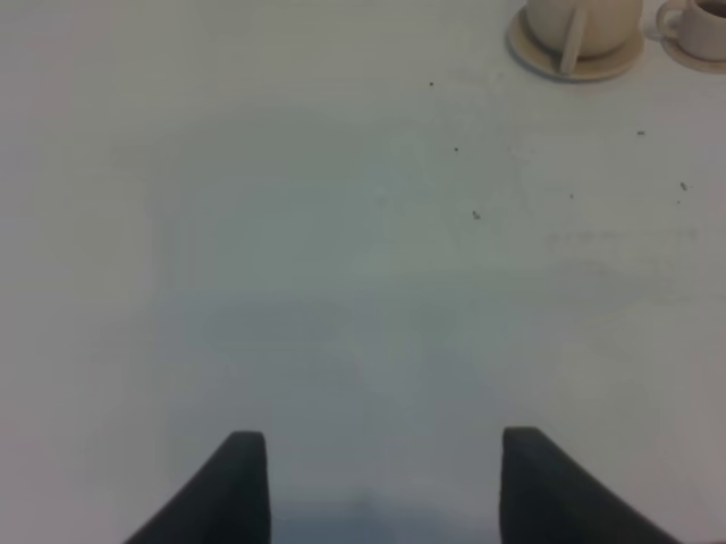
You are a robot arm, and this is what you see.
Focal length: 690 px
true distance the surface at column 293, row 81 to the teapot located at column 585, row 23	0.226 m
range to the teapot located at column 585, row 23	0.520 m
farther target (the surface at column 478, row 283, the surface at column 453, row 515)	the surface at column 478, row 283
larger camera distance the surface at column 293, row 81 or the surface at column 269, row 320	the surface at column 293, row 81
sensor-to-surface at column 442, row 406 distance	0.387 m
range to the surface at column 449, row 263	0.442 m
